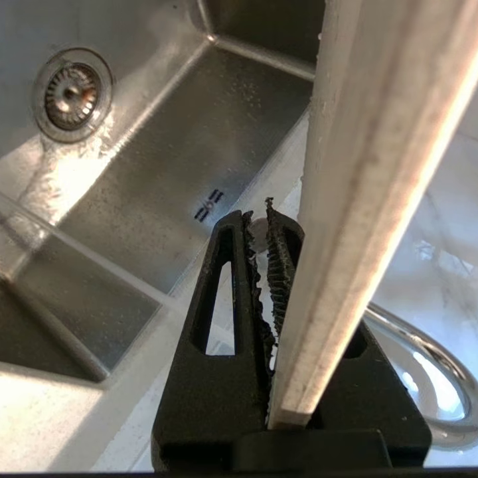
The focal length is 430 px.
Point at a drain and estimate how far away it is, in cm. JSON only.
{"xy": [72, 97], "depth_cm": 52.1}
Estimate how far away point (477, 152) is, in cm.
61.9
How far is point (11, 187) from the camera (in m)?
0.515
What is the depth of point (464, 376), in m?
0.423
